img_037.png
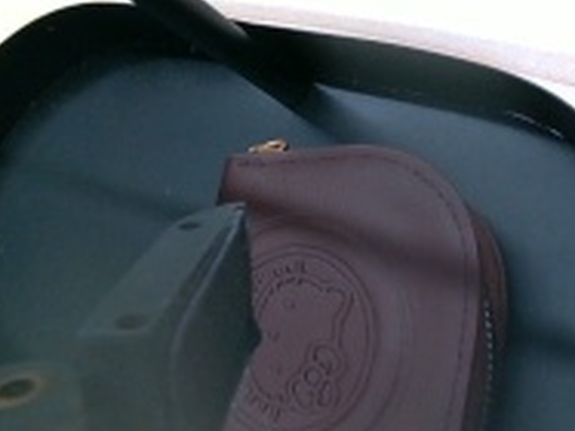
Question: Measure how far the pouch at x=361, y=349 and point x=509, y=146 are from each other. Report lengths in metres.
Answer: I'd say 0.072 m.

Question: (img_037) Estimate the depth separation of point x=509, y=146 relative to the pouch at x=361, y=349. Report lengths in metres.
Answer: Point x=509, y=146 is 0.024 m farther back.

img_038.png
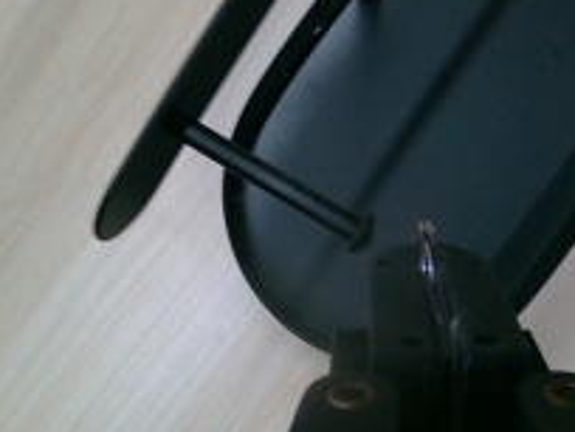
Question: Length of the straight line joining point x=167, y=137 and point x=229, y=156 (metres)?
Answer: I'd say 0.012 m.

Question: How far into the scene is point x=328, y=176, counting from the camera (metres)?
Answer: It's roughly 0.294 m from the lens.

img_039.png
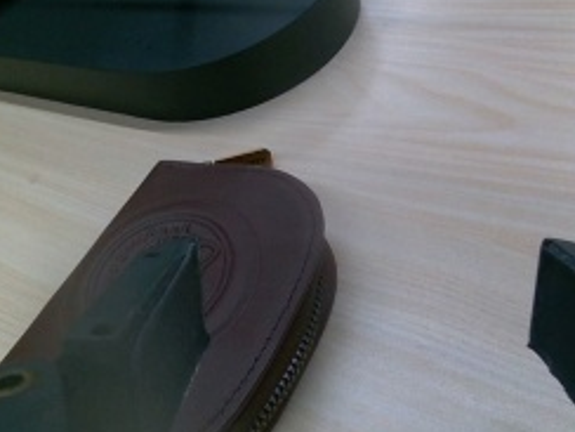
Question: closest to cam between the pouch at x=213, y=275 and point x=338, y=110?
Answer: That's the pouch at x=213, y=275.

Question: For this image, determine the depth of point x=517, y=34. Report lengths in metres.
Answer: Depth: 0.228 m.

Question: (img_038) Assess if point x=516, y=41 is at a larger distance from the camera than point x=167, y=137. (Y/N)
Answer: Y.

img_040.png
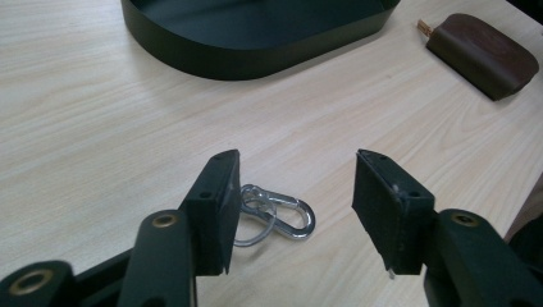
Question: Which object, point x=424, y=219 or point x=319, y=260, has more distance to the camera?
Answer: That would be point x=319, y=260.

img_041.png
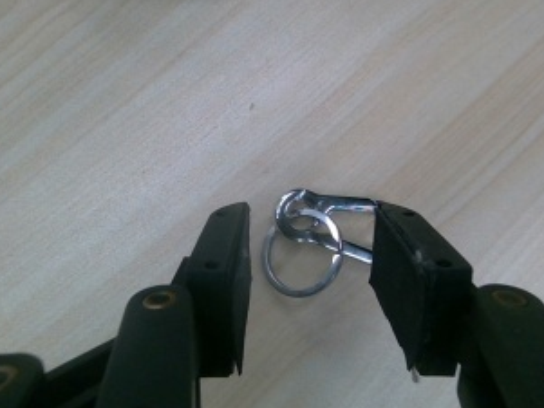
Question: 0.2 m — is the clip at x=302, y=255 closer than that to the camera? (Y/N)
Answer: Y.

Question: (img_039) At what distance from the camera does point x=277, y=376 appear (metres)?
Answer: The camera is 0.139 m from point x=277, y=376.

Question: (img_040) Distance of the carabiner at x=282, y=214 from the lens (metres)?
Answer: Around 0.163 m.

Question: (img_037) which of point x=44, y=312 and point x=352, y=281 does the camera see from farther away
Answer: Looks like point x=44, y=312.

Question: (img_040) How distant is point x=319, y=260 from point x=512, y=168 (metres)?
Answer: approx 0.204 m

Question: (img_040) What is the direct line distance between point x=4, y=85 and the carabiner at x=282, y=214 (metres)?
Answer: approx 0.180 m

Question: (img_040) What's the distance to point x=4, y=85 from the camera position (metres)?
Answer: Its depth is about 0.163 m.

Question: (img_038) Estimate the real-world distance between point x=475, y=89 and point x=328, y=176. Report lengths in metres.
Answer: My estimate is 0.081 m.

